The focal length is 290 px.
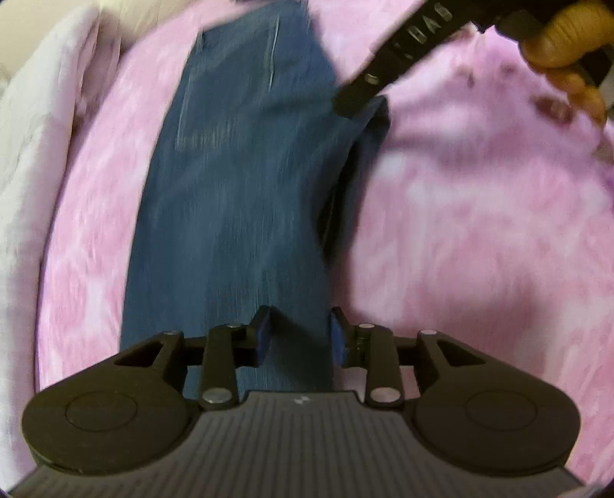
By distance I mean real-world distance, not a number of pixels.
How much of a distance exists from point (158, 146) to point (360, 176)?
21.9 cm

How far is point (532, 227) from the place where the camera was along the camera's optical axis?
119 mm

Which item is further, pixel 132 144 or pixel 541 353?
pixel 132 144

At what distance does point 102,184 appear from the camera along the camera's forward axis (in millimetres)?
301

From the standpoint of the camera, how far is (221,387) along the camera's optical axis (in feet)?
0.208

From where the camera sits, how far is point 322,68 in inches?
8.07

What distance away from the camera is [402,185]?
153 millimetres

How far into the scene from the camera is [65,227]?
32.0 centimetres

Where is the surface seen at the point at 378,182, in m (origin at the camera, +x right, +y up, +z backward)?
(0.042, 0.040, -0.158)

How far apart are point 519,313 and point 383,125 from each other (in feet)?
0.453

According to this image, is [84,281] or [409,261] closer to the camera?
[409,261]

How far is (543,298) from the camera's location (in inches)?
4.15

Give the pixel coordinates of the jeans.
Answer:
(246,199)

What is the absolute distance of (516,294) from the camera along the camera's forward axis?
112 millimetres

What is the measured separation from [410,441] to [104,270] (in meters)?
0.298

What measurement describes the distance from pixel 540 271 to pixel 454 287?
5.1cm

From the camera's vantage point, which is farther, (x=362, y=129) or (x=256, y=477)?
(x=362, y=129)

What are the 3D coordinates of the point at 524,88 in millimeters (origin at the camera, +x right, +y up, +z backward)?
(172, 130, -147)
